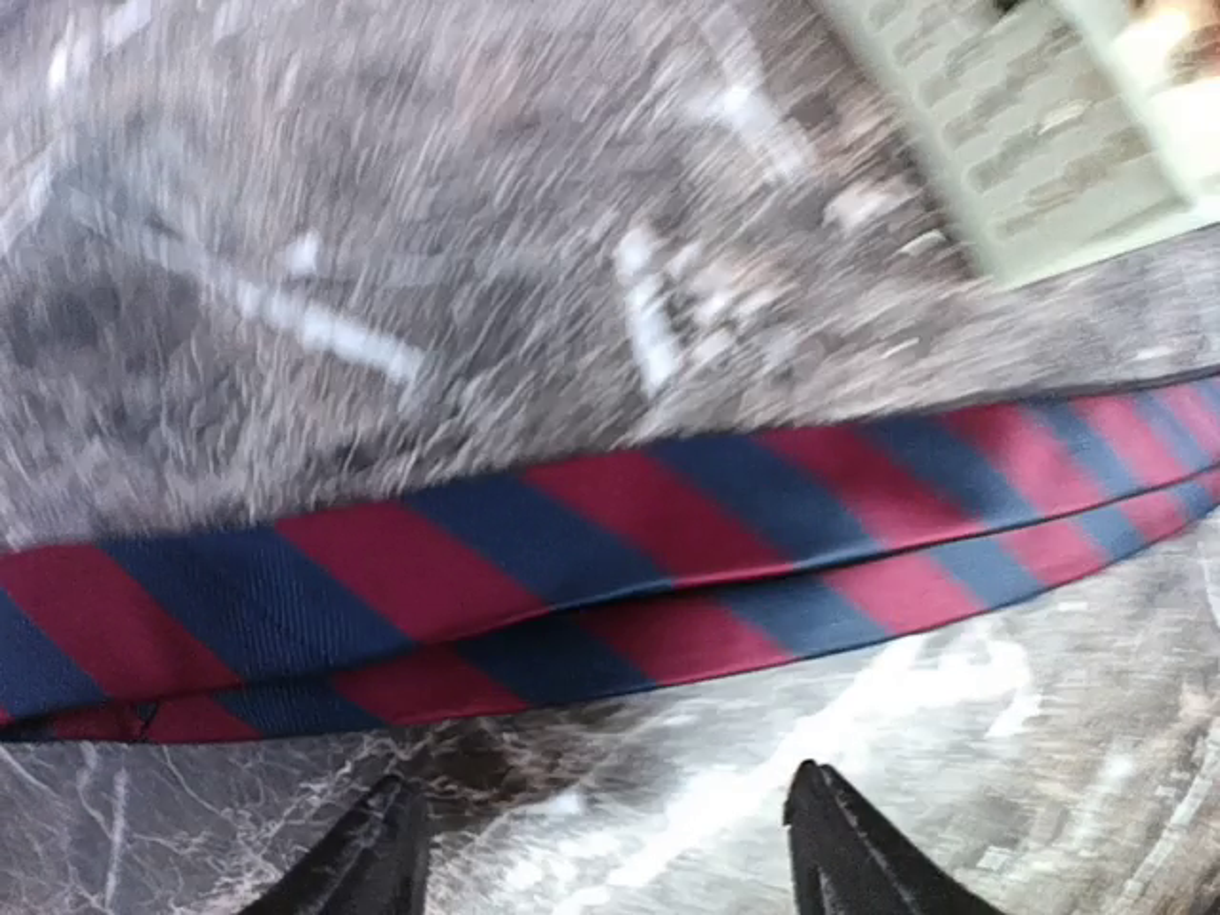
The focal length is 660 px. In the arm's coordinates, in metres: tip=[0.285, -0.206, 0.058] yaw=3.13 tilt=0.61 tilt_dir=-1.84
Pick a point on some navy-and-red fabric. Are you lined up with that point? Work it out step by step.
Navy-and-red fabric: at (706, 557)
Spot straight below the gripper: (574, 739)
Error right in the image ~ 0.028 m
Error up in the image ~ 0.039 m
Image right, in the arm's axes = (cos(yaw), sin(yaw)) = (cos(3.13), sin(3.13)) = (-1.000, 0.012)
Image up, in the arm's axes = (-sin(yaw), cos(yaw)) = (-0.012, -1.000)
Move = error right * image right + error up * image up = 0.028 * (-1.000, 0.012) + 0.039 * (-0.012, -1.000) = (-0.028, -0.039) m
Target = tip + move = (0.285, -0.206) + (-0.028, -0.039) = (0.257, -0.245) m
Distance to move = sqrt((-0.028)**2 + (-0.039)**2) = 0.048 m
Lined up (within 0.02 m)? 0.048 >= 0.02, so no
